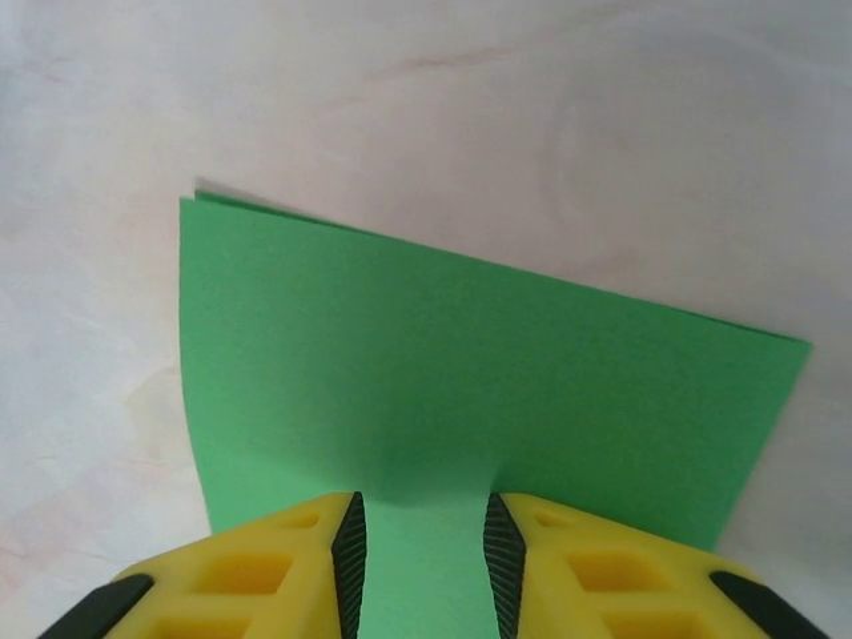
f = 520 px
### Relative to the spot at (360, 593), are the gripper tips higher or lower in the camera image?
higher

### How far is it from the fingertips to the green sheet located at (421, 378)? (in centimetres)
2.6 centimetres

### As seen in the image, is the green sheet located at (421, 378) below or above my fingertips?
above

